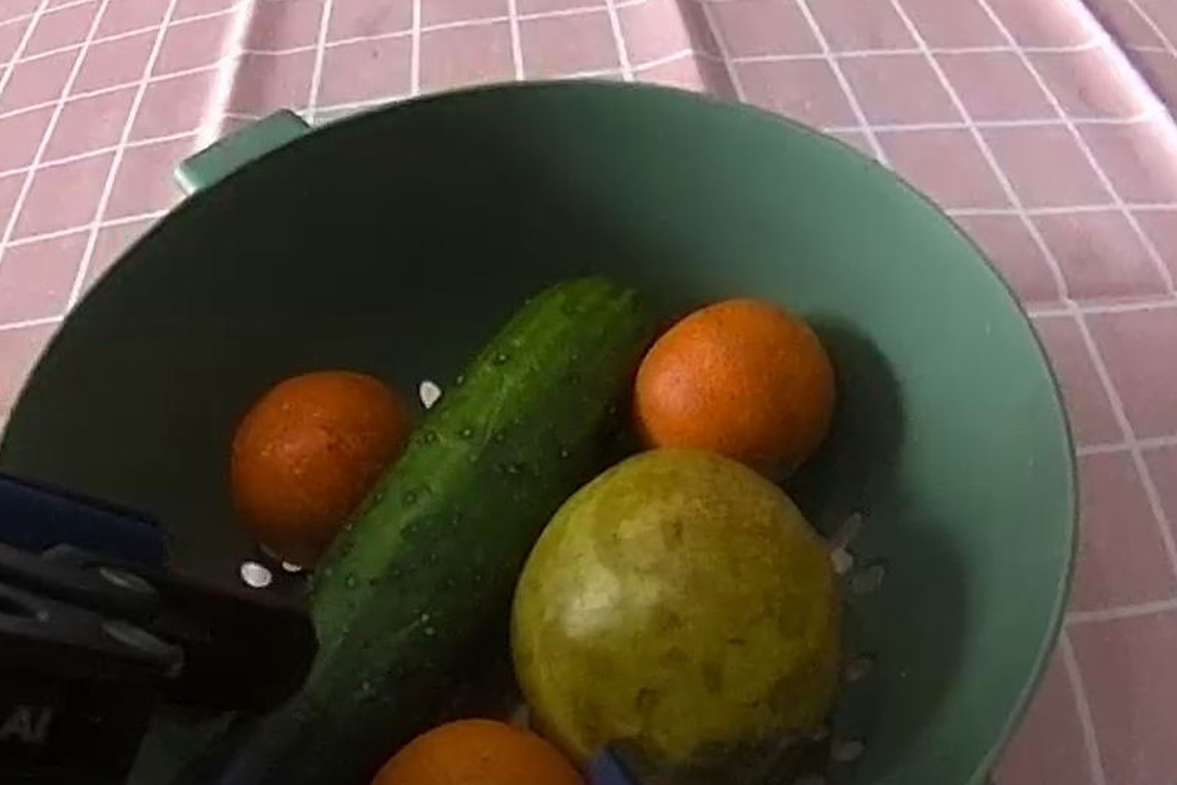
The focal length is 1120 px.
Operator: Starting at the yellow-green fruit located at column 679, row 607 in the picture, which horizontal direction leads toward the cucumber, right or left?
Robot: left
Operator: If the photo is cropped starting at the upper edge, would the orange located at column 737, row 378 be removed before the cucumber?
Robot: yes
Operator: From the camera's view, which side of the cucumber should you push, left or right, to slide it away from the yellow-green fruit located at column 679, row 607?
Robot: right
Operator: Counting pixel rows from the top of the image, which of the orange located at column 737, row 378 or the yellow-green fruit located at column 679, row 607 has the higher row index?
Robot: the yellow-green fruit
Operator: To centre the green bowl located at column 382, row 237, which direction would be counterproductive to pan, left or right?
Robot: right
